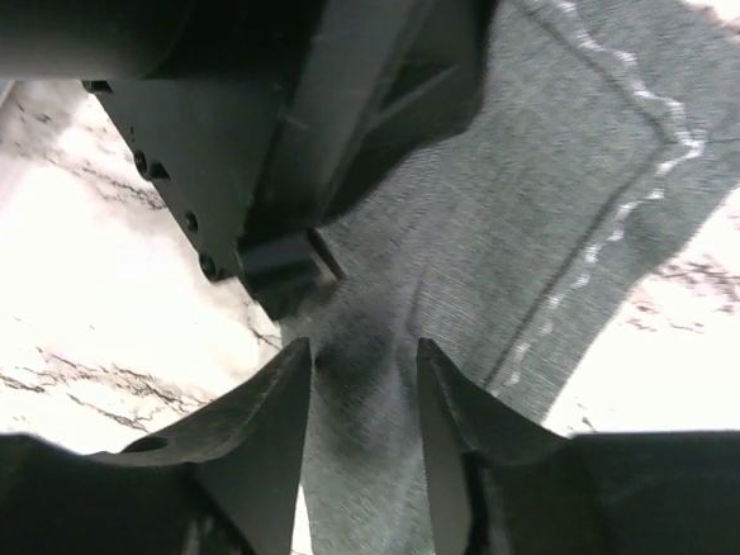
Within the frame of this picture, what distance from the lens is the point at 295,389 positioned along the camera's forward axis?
0.120 m

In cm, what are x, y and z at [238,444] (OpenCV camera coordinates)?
(-2.0, 2.5, 7.6)

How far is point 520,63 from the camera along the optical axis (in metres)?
0.154

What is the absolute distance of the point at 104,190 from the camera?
17.8 centimetres

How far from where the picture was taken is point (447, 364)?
12.1cm

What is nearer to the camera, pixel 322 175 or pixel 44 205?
pixel 322 175

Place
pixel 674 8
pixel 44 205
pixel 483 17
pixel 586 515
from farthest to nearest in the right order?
1. pixel 44 205
2. pixel 674 8
3. pixel 483 17
4. pixel 586 515

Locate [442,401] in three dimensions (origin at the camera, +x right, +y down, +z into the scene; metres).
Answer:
(0.014, 0.024, 0.095)

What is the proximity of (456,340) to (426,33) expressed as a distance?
115 mm

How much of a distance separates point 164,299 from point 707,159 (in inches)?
7.71

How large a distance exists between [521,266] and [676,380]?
0.249 ft

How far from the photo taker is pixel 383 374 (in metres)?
0.183

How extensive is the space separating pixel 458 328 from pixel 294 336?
0.060m

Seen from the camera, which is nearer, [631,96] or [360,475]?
[631,96]

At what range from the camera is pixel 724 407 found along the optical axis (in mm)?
184

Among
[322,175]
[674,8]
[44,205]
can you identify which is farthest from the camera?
[44,205]

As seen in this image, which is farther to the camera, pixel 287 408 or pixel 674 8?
pixel 674 8

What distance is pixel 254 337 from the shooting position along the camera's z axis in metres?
0.191

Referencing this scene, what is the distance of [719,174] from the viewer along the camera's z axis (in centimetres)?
15.9

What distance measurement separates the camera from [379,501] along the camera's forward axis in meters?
0.190

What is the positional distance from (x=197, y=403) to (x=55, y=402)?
6.2 cm

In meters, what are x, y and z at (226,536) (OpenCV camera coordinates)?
(-0.020, 0.036, 0.069)

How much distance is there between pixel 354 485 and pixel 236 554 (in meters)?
0.123
